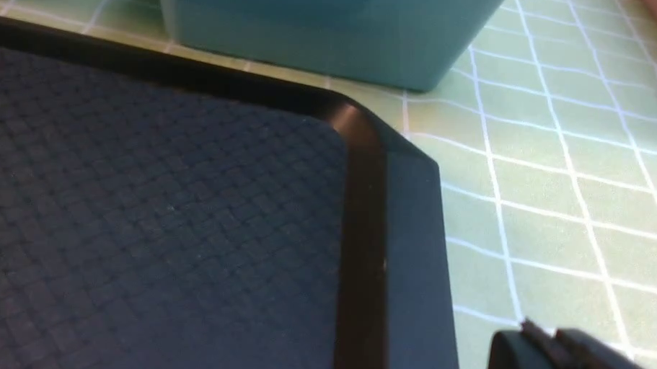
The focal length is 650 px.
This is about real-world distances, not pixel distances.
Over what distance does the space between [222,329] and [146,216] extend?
62 millimetres

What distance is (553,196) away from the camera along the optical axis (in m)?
0.365

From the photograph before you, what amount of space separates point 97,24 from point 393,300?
238 millimetres

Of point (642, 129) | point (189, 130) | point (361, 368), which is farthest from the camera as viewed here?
point (642, 129)

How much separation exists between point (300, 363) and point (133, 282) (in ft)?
0.223

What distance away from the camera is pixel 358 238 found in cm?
27.8

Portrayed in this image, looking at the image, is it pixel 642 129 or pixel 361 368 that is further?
pixel 642 129

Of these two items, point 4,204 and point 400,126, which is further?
point 400,126

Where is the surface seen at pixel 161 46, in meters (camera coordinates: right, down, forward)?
(-0.093, -0.077, 0.364)

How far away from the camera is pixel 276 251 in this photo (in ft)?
0.872

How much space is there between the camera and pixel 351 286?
25.7cm

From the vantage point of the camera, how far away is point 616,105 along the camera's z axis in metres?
0.459

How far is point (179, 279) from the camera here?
0.243m

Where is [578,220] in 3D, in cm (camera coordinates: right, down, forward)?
(13.2, 1.9, 35.4)

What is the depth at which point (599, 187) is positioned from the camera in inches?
15.04

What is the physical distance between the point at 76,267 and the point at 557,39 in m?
0.412

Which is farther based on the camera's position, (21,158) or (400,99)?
(400,99)

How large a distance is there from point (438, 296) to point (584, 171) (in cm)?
19.0

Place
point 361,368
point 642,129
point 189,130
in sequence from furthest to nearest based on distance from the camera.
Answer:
point 642,129
point 189,130
point 361,368

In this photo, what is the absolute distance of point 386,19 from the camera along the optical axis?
0.354m

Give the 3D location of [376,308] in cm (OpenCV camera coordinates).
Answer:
(1.8, 4.6, 23.9)

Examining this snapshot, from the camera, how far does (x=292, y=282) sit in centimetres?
25.5

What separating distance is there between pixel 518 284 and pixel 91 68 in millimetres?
233
